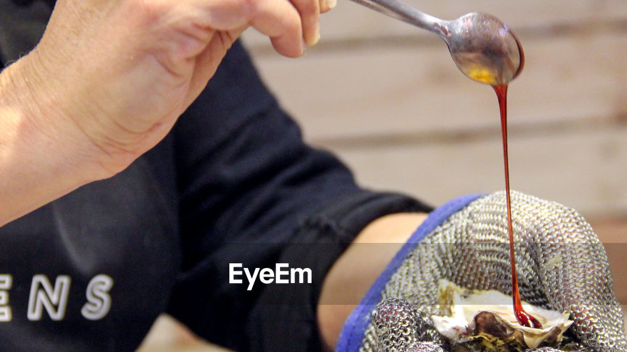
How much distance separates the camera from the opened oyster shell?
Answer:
623 millimetres.
